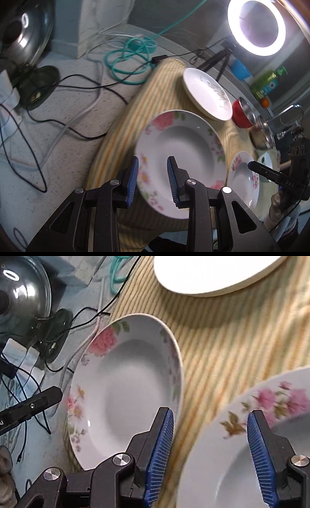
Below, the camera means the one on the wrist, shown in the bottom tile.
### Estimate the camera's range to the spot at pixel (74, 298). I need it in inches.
21.2 inches

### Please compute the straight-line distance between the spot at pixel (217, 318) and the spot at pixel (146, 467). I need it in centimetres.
18.0 centimetres

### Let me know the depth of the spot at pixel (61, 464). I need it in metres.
0.389 metres

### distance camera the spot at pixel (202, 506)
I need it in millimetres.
152 millimetres

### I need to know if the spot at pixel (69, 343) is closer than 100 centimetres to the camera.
yep

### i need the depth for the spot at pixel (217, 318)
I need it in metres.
0.221 metres

